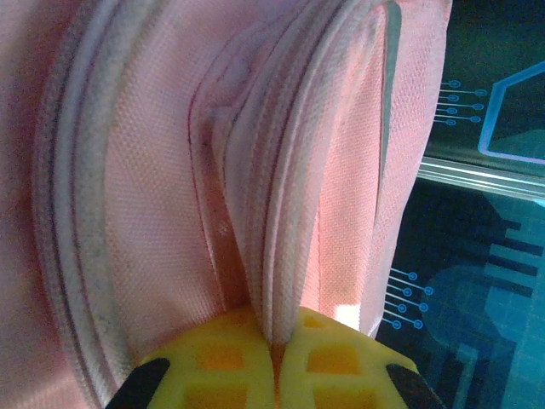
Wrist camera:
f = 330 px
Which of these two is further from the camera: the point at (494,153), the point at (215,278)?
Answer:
the point at (494,153)
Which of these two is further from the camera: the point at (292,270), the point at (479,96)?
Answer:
the point at (479,96)
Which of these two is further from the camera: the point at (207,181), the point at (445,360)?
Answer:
the point at (445,360)
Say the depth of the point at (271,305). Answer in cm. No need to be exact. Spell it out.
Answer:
seven centimetres
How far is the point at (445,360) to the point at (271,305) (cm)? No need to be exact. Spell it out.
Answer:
seventy-four centimetres
